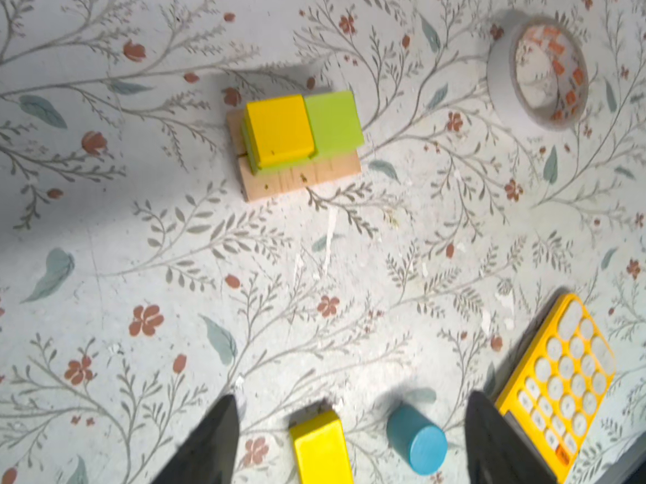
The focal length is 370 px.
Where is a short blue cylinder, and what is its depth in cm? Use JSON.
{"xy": [414, 437], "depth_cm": 22.9}
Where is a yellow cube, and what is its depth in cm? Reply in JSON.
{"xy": [279, 136], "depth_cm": 19.4}
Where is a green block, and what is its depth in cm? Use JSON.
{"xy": [330, 108], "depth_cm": 20.6}
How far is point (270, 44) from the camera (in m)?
0.242
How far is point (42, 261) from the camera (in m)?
0.188
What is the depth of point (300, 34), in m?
0.250
